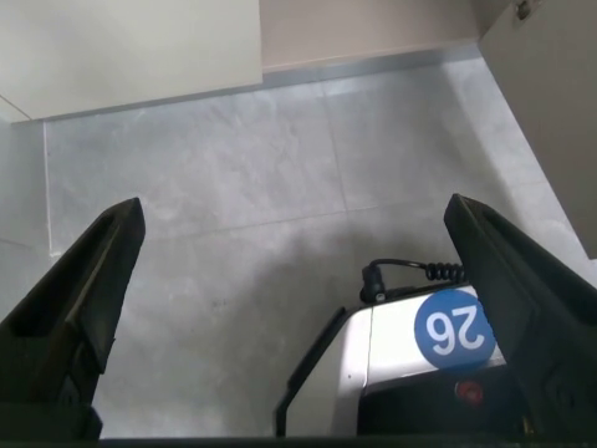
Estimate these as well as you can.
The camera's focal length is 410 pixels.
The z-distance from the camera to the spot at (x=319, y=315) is 71.7 centimeters.
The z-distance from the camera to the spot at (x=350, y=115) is 79.6 centimeters.
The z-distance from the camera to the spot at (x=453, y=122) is 80.6 centimeters.
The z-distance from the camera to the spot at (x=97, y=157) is 74.6 centimeters.
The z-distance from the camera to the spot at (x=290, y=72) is 68.4 centimeters.
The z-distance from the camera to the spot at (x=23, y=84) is 54.6 centimeters.
